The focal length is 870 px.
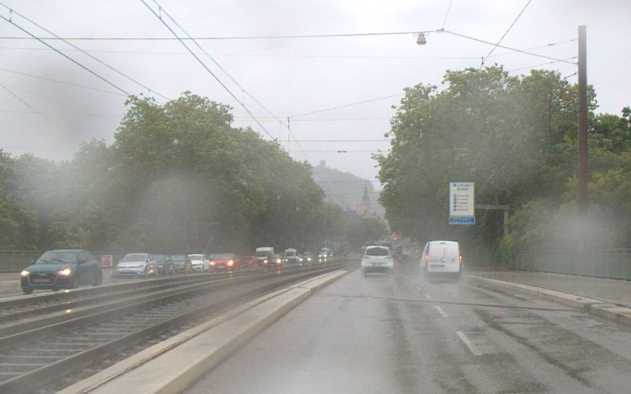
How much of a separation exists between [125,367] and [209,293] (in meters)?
15.1

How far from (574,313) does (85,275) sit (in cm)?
1864

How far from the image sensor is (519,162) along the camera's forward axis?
212 ft

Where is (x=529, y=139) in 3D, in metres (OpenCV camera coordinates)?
(17.21, -4.46, 69.09)

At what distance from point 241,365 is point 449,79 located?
59.1m

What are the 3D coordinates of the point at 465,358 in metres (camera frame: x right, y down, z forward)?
(1.91, 1.96, 10.95)

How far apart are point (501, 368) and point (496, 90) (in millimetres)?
60821

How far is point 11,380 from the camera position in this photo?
9.48 meters

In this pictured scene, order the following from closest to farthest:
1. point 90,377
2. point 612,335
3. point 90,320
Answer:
point 90,377 < point 612,335 < point 90,320

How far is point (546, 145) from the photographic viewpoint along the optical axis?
243 feet

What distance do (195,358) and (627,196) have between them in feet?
161

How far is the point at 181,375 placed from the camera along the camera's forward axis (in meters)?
8.68

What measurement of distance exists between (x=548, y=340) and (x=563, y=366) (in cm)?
291

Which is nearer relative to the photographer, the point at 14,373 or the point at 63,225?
the point at 14,373

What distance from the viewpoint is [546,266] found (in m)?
47.6

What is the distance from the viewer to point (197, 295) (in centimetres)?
2263

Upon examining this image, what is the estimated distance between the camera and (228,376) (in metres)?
9.49

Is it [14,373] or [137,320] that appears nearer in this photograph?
[14,373]

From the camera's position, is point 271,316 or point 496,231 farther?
point 496,231

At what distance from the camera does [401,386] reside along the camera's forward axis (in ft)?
28.7

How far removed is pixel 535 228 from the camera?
51827mm

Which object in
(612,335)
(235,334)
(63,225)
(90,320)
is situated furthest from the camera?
(63,225)

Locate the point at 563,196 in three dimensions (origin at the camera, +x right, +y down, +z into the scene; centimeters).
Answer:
(1589, -9, 5488)
